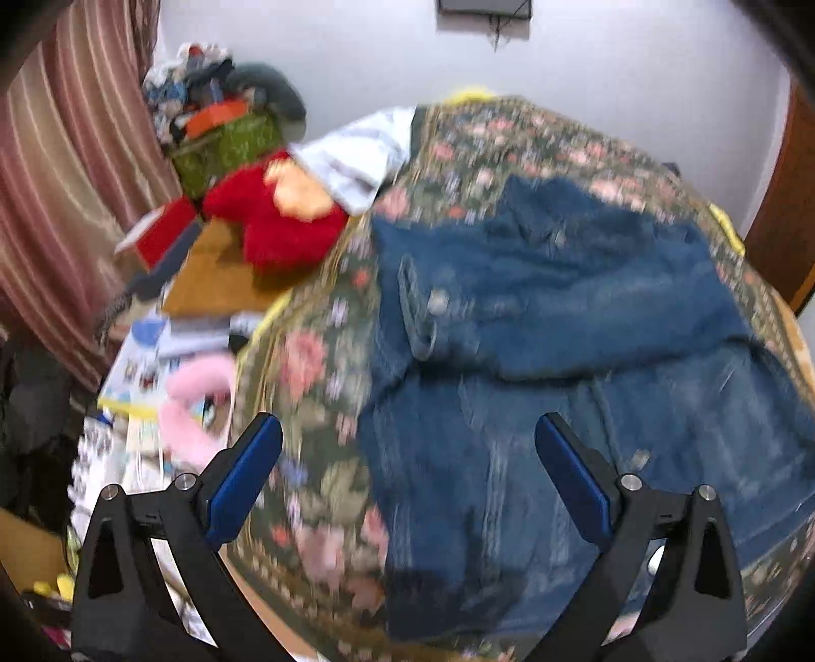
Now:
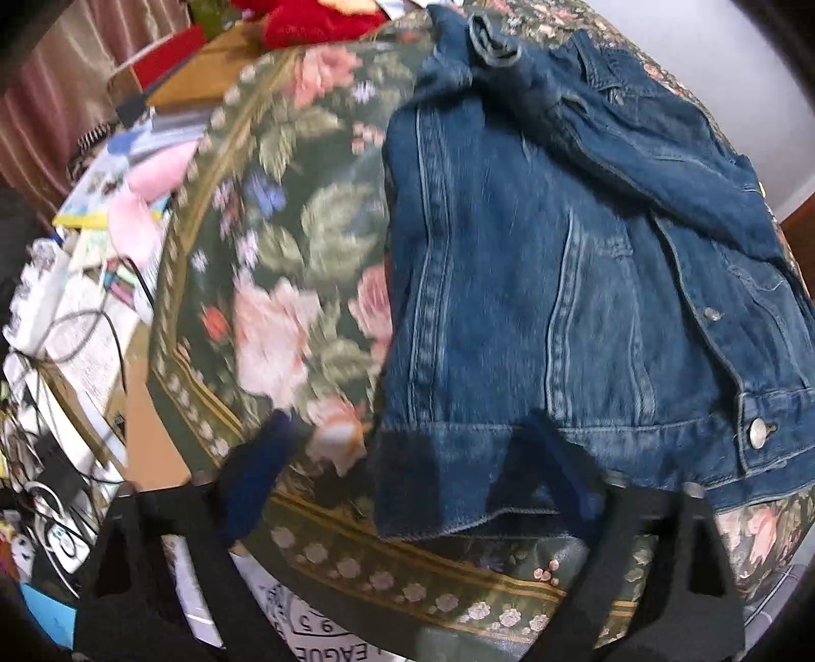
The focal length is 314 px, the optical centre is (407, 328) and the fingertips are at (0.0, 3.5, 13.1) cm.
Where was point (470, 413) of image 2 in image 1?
[433, 585]
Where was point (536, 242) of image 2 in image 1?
[466, 478]
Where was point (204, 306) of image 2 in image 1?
[271, 526]
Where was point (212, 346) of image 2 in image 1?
[282, 548]
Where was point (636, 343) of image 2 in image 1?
[559, 514]
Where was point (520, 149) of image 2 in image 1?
[455, 397]
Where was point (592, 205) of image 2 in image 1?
[525, 407]
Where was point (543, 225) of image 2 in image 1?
[470, 465]
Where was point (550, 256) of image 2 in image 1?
[479, 481]
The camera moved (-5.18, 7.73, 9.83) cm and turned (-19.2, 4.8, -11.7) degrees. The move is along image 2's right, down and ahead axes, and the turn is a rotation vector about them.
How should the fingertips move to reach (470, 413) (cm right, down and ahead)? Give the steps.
Match in image 1: (433, 585)
Lens distortion: too large to triangulate
Depth by eye ~ 10.7 cm
Right of the camera = (x - centre x) * depth / focal length = (470 - 407) * 10.7 / 314 = 2.1 cm
Down from the camera = (y - centre y) * depth / focal length = (413 - 328) * 10.7 / 314 = 2.9 cm
Offset = (right, down, depth) - fingertips = (2.1, 2.9, 10.7) - (0.0, 3.5, 13.1) = (2.1, -0.6, -2.4) cm
Between the fingers? maybe
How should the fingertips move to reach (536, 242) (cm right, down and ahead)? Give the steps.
Match in image 1: (466, 478)
Lens distortion: too large to triangulate
Depth by eye ~ 13.6 cm
Right of the camera ~ 6.1 cm
Down from the camera ~ -4.1 cm
Offset = (right, down, depth) - fingertips = (6.1, -4.1, 13.6) - (0.0, 3.5, 13.1) = (6.1, -7.6, 0.5) cm
Between the fingers? no
